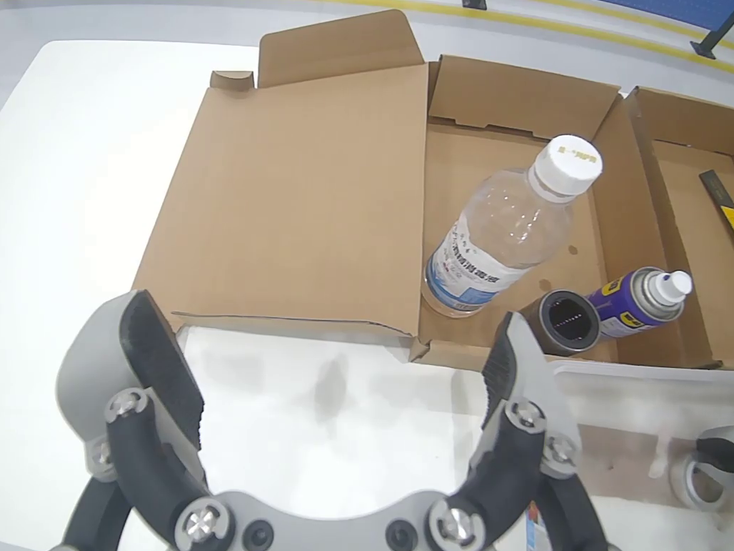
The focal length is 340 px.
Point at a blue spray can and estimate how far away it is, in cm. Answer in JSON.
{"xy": [632, 304], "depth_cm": 24.1}
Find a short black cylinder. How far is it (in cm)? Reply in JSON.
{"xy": [567, 320], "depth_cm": 27.1}
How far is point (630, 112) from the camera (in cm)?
35.2
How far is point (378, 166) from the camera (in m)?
0.323
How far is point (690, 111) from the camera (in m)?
0.371
